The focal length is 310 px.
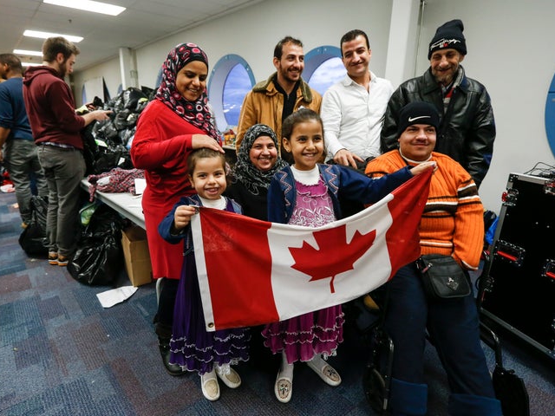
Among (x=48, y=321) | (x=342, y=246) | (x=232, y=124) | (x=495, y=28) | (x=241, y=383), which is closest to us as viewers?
(x=342, y=246)

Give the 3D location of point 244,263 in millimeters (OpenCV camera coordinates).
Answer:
(-134, 227, 1282)

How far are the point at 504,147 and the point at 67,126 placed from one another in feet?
13.0

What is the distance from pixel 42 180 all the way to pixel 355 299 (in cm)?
366

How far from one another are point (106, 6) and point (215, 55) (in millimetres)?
2009

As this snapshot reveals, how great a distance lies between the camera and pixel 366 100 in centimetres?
202

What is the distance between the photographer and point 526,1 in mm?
2733

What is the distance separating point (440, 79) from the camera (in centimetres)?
184

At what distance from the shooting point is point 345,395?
5.28 feet

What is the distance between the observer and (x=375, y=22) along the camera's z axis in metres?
3.70

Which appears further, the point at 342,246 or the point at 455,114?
the point at 455,114

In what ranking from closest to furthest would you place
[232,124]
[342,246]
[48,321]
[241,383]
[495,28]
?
[342,246] → [241,383] → [48,321] → [495,28] → [232,124]

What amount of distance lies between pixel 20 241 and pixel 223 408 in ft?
9.53

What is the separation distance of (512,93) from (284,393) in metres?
3.21

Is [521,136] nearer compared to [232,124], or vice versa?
[521,136]

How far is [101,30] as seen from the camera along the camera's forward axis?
6.96 metres

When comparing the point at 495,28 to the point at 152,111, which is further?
the point at 495,28

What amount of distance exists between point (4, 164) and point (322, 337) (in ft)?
12.6

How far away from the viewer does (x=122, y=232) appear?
2.60m

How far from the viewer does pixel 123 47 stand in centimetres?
865

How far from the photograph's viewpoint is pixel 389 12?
3543mm

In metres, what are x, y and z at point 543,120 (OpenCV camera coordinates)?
(2.32, -0.77, 2.81)

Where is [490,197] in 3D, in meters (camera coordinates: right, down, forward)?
(2.16, -0.11, 3.24)
